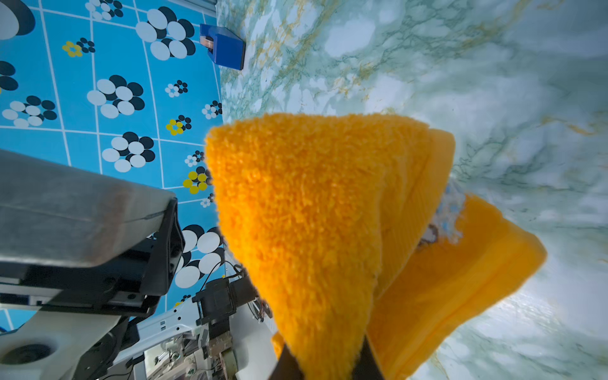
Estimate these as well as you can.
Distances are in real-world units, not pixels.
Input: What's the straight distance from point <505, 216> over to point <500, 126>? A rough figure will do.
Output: 0.07 m.
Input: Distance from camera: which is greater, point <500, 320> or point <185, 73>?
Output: Point <185, 73>.
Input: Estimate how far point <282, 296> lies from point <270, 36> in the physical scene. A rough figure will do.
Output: 0.46 m.
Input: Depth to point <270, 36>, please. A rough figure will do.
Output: 0.41 m.
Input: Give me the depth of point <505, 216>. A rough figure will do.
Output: 0.17 m.
